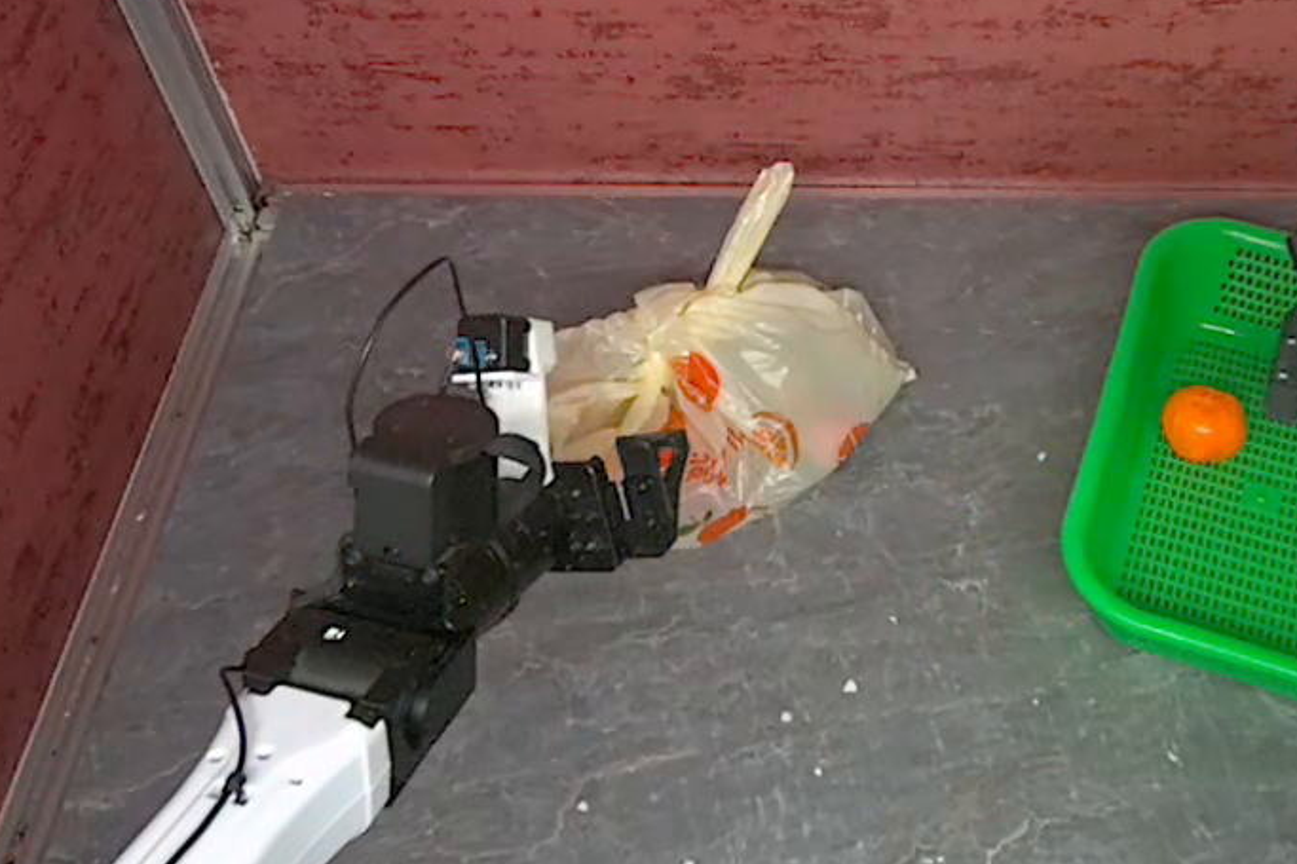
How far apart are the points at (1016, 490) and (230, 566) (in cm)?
58.0
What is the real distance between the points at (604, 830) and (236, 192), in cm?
69.8
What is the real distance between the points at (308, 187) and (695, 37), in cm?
40.3
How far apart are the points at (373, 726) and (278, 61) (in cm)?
77.1
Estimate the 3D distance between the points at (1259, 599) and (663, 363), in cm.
45.8
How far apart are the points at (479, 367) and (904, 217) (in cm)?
58.8
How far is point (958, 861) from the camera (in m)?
0.870
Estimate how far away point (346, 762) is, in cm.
55.3
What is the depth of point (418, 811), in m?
0.885
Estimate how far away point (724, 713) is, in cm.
93.1
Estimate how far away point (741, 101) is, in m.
1.188
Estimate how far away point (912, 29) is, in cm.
112.8
